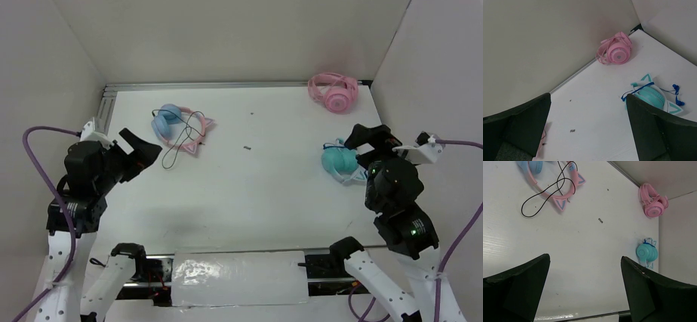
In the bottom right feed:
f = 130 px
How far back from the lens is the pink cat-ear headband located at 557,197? 41.8 cm
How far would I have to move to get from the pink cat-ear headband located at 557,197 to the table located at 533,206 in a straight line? 7.8 cm
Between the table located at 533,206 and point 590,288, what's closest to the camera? the table located at 533,206
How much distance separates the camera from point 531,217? 39.2 cm
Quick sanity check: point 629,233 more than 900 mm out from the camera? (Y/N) N
